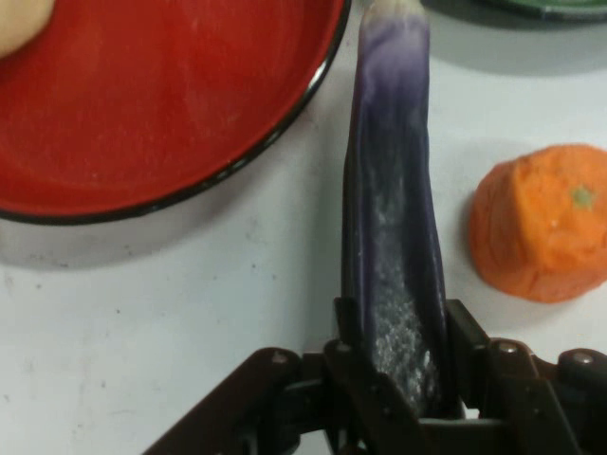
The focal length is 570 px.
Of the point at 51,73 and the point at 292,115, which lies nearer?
the point at 292,115

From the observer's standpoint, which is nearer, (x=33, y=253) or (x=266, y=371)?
(x=266, y=371)

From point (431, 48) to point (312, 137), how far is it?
2.97 inches

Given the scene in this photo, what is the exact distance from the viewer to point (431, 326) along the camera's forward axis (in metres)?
0.172

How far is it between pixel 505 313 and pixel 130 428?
170 mm

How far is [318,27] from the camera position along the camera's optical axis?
269mm

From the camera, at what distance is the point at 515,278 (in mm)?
227

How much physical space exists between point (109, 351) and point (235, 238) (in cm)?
7.5

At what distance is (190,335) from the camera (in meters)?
0.259

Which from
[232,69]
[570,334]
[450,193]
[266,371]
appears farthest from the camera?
[232,69]

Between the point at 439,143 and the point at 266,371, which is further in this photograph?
the point at 439,143

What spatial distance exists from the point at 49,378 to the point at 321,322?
0.123 meters

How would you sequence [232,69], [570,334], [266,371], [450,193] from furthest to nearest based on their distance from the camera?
[232,69]
[450,193]
[570,334]
[266,371]

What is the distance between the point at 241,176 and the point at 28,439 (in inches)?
5.88

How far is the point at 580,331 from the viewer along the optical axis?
0.807 ft

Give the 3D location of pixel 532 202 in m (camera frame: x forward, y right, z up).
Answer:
(0.213, 0.084, 0.009)

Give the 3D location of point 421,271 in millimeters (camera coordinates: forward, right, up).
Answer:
(180, 37, -14)

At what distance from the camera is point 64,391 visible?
25.6 centimetres

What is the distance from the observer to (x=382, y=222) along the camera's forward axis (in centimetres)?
18.7

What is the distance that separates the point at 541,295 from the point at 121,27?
24.5 cm

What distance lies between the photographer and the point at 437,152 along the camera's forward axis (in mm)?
274

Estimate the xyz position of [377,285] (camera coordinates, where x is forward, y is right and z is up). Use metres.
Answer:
(0.178, 0.023, -0.018)

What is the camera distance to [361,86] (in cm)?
21.0
